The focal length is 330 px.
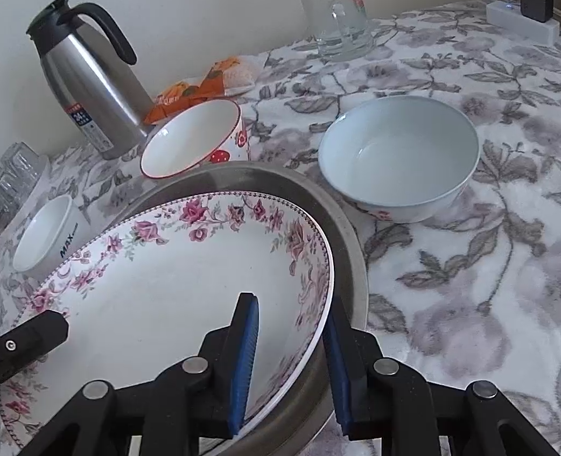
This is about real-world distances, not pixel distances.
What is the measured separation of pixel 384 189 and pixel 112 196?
34.7cm

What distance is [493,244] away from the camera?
19.5 centimetres

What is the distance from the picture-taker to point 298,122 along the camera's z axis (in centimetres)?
35.0

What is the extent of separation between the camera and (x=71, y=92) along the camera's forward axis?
392 mm

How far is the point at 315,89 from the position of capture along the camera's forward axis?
1.214 ft

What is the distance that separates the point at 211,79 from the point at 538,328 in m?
0.462

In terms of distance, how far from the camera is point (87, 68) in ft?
1.254

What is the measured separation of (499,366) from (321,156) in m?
0.181

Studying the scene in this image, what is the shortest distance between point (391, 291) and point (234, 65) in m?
0.372

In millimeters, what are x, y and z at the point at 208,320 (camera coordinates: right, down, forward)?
(-38, 49, 167)

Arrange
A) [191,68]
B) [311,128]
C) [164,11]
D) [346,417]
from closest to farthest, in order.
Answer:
[346,417] → [311,128] → [164,11] → [191,68]

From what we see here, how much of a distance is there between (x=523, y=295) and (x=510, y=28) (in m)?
0.410

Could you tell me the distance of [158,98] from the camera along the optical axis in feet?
1.473

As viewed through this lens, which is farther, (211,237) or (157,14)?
(157,14)

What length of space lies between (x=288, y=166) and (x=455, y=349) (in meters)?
0.220

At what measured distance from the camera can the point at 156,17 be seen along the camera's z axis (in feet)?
1.556

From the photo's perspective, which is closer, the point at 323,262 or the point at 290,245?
the point at 323,262

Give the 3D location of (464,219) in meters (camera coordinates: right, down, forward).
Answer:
(0.134, -0.005, 0.215)

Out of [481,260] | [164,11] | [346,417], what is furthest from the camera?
[164,11]

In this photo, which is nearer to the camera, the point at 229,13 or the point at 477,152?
the point at 477,152

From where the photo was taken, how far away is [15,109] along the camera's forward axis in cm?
55.5

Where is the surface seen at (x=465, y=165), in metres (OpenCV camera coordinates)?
(0.122, -0.040, 0.191)

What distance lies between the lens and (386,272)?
0.712 ft
